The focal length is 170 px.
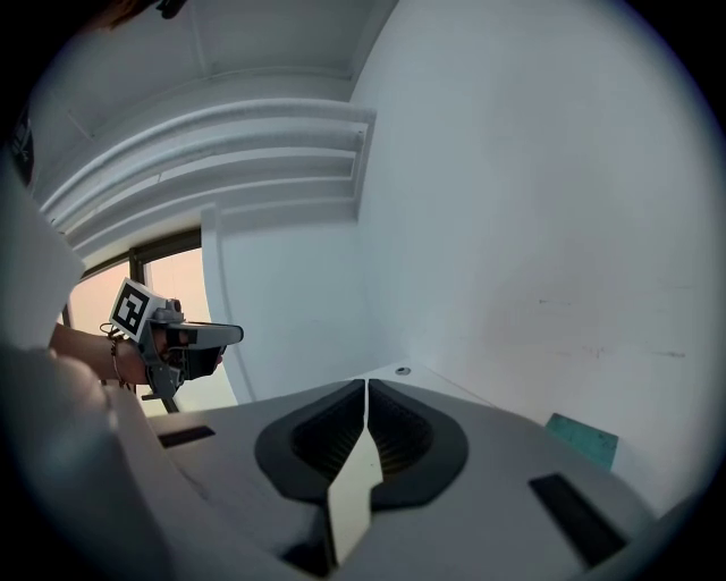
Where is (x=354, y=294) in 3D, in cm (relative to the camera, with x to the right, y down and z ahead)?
(-7.1, 1.9, 121.8)

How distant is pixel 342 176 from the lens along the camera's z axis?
3.775 ft

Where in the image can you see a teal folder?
[582,439]

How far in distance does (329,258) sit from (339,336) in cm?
55.3

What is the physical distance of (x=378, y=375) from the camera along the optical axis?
709 millimetres

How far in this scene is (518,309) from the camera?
12.61 inches

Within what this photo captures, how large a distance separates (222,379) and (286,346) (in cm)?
78.1

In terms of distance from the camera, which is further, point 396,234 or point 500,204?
point 396,234

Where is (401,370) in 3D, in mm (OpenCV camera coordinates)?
(162, 350, 715)

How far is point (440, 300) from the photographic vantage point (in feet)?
1.874

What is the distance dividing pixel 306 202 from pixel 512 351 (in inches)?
51.62

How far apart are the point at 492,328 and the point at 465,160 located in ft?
1.520

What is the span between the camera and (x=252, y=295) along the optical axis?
98.1cm

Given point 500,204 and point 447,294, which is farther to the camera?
point 447,294

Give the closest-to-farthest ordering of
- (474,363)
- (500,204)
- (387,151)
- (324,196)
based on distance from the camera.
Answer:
1. (500,204)
2. (474,363)
3. (387,151)
4. (324,196)

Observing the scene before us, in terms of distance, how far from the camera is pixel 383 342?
1.084m

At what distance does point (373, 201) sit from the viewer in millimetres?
905

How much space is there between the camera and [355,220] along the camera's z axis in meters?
1.202
